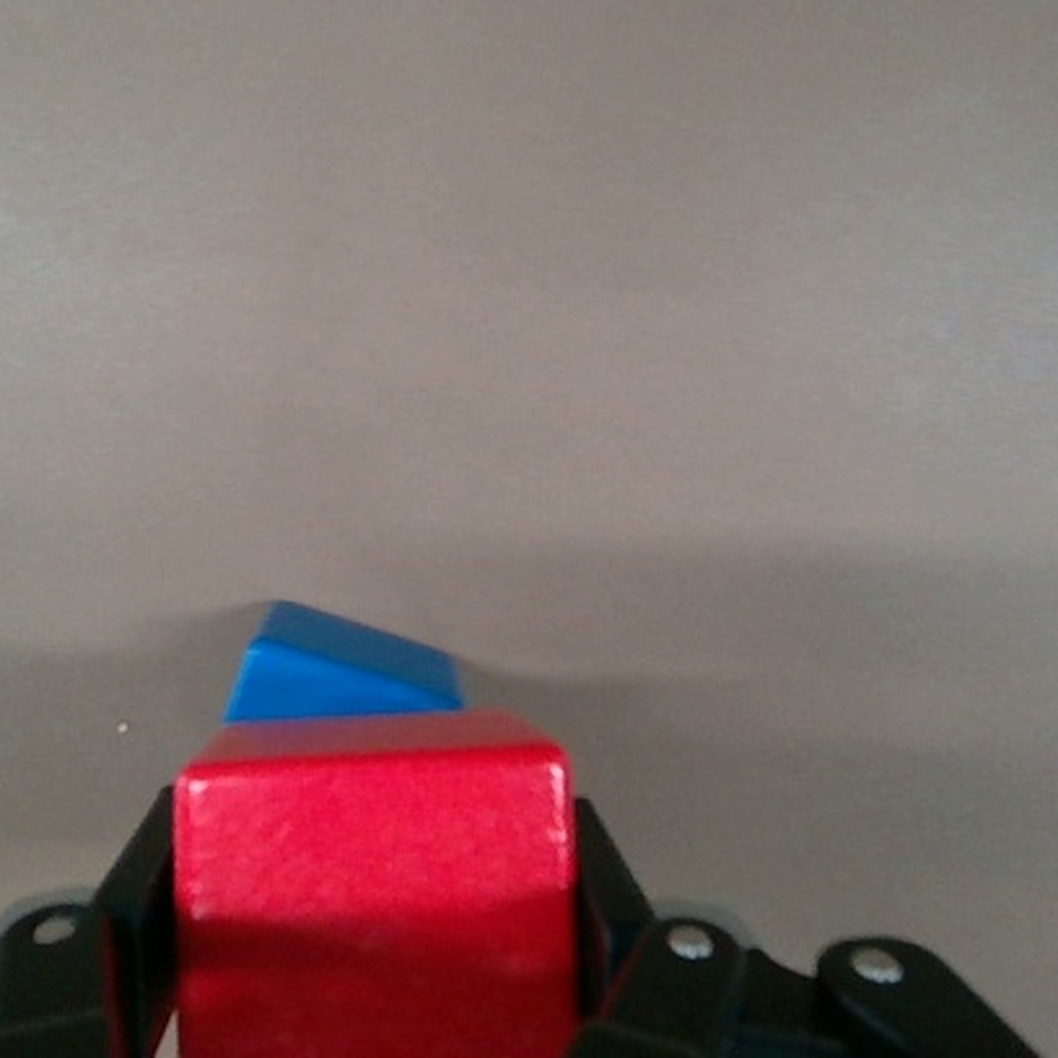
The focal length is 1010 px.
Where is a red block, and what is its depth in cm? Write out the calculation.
Position in the image: (377, 867)
Endpoints: (177, 905), (571, 905)
Size in pixels = 571 - 177 = 394 px
Real size ≈ 5.1 cm
Depth = focal length · real size / size in pixels = 1010 · 5.1 / 394 = 13.1 cm
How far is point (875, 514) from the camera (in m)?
0.268
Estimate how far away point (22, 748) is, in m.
0.262
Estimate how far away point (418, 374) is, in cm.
26.0
